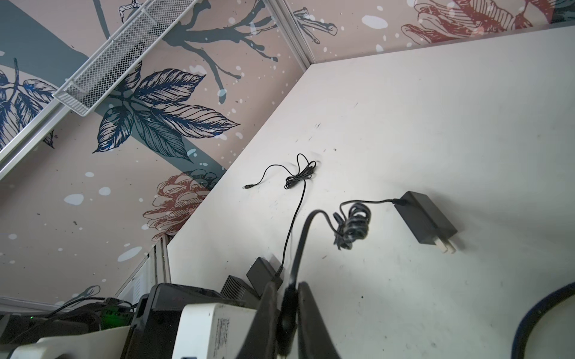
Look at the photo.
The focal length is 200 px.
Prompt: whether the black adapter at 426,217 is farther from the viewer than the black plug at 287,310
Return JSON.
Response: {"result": true}

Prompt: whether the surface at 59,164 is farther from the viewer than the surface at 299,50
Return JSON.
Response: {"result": false}

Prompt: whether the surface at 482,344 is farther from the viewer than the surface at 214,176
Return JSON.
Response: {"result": false}

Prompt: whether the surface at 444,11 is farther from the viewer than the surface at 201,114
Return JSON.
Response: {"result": false}

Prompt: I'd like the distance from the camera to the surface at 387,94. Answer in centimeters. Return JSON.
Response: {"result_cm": 38.9}

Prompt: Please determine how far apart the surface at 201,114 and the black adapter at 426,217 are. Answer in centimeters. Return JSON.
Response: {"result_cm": 60.1}

